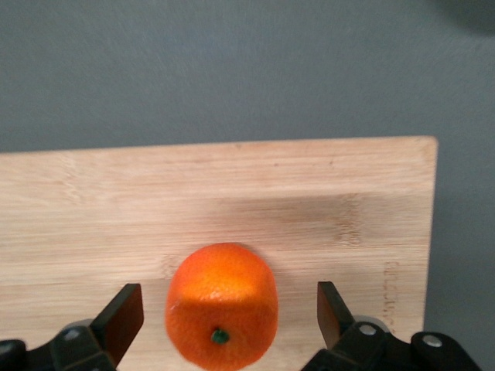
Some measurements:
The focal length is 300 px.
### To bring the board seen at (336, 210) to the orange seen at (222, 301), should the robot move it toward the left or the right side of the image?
left

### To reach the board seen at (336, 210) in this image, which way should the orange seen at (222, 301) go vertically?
up

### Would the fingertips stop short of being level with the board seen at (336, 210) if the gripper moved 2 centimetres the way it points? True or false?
true

